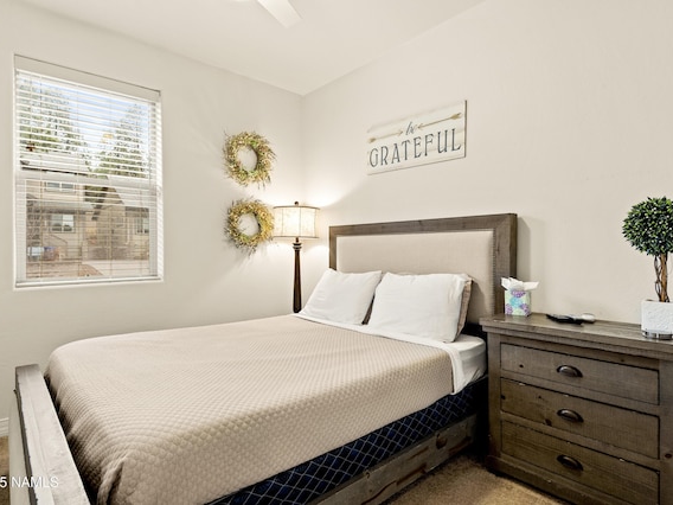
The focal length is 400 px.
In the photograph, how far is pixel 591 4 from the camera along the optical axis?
2056 millimetres

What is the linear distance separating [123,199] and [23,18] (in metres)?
1.22

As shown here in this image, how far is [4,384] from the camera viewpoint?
2.46m

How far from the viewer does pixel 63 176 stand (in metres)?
2.69

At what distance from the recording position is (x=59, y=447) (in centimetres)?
114

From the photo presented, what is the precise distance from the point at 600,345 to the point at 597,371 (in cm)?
12

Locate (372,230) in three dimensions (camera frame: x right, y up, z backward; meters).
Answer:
(0.29, 0.17, -3.15)

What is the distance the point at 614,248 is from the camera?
197 centimetres

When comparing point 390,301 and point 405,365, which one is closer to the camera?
point 405,365

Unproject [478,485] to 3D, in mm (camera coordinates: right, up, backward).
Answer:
(686, -1127, -1908)

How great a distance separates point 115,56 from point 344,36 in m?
1.63

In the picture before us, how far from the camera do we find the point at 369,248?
3.14 metres

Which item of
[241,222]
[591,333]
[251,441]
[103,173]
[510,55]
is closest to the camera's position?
[251,441]

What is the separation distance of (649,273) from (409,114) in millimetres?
1838

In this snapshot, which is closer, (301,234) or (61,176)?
(61,176)

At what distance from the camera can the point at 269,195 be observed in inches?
145

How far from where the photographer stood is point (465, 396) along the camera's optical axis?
2087 mm

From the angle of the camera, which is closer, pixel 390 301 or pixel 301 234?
pixel 390 301

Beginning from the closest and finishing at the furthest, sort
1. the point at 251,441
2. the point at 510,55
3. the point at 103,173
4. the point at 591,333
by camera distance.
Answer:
the point at 251,441 < the point at 591,333 < the point at 510,55 < the point at 103,173

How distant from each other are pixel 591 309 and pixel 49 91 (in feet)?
11.6

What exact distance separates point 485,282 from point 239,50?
2.48 metres

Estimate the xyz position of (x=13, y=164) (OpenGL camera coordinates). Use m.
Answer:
(-1.99, 0.54, -2.49)

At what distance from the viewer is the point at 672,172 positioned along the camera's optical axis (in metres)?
1.81
